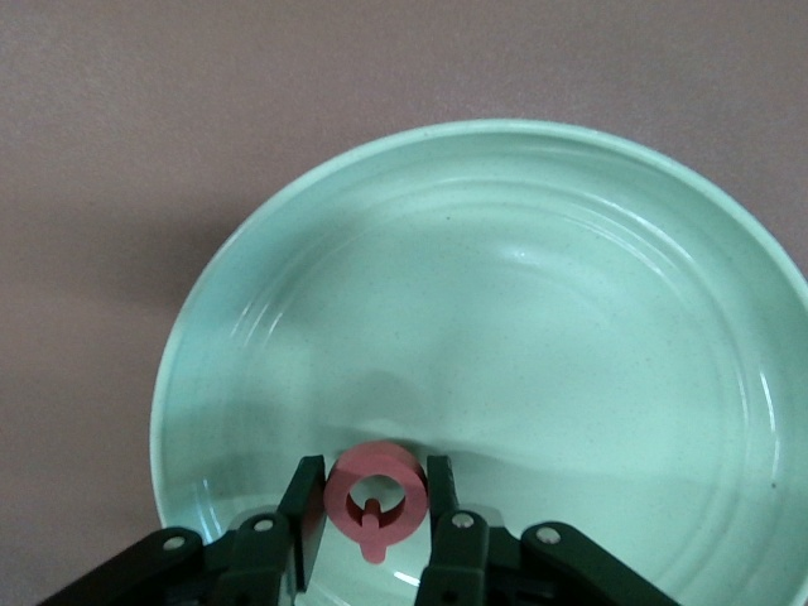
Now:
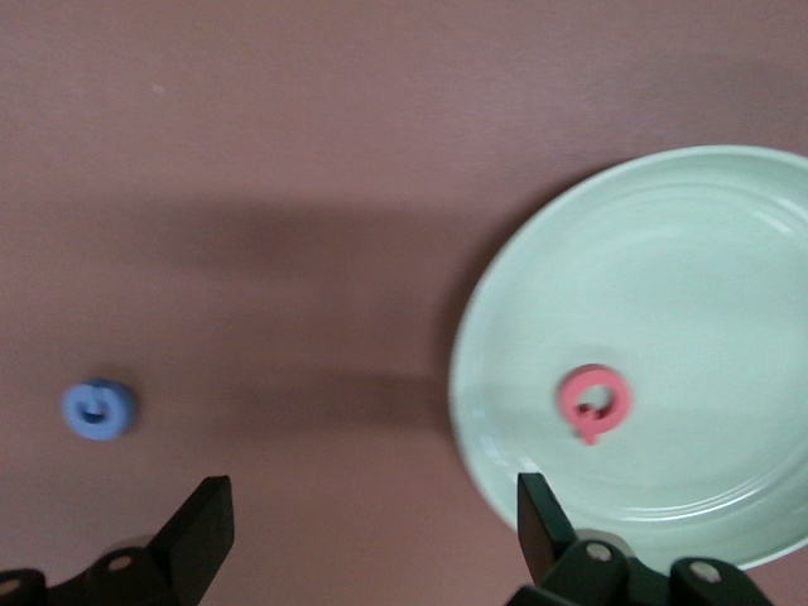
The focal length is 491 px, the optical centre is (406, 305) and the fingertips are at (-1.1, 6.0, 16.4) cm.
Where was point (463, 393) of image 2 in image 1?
[170, 486]
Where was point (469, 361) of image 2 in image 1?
[176, 428]
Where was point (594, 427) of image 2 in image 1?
[378, 537]
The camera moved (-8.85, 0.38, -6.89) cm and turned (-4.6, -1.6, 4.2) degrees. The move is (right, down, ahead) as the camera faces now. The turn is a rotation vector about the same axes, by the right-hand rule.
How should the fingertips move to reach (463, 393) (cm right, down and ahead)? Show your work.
Same point in image 1: (170, 486)
Lens distortion: small
Without the rotation = (170, 486) rotated by (4.6, 1.6, -4.2) degrees = (205, 456)
Parallax in x = 205 - 463 = -258 px
Pixels from centre = 205 - 406 = -201 px
Depth = (focal length * move right - pixels from centre * move ahead) / parallax = (491 * (-8.85) - (-201) * (-6.89)) / (-258) = (-4345.35 - 1384.89) / (-258) = -5730.24 / (-258) = 22.2 cm
Right of the camera = (x - centre x) * depth / focal length = (463 - 406) * 22.2 / 491 = 2.6 cm
Down from the camera = (y - centre y) * depth / focal length = (393 - 305) * 22.2 / 491 = 4.0 cm
From the fingertips = (right, down, depth) - fingertips = (2.6, 4.0, 22.2) - (-1.1, 6.0, 16.4) = (3.7, -2.0, 5.8) cm
Between the fingers? no
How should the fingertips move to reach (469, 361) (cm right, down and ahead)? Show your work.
Same point in image 1: (176, 428)
Lens distortion: small
Without the rotation = (176, 428) rotated by (4.6, 1.6, -4.2) degrees = (204, 401)
Parallax in x = 204 - 469 = -265 px
Pixels from centre = 204 - 406 = -202 px
Depth = (focal length * move right - pixels from centre * move ahead) / parallax = (491 * (-8.85) - (-202) * (-6.89)) / (-265) = (-4345.35 - 1391.78) / (-265) = -5737.13 / (-265) = 21.6 cm
Right of the camera = (x - centre x) * depth / focal length = (469 - 406) * 21.6 / 491 = 2.8 cm
Down from the camera = (y - centre y) * depth / focal length = (361 - 305) * 21.6 / 491 = 2.5 cm
From the fingertips = (right, down, depth) - fingertips = (2.8, 2.5, 21.6) - (-1.1, 6.0, 16.4) = (3.9, -3.5, 5.2) cm
Between the fingers? no
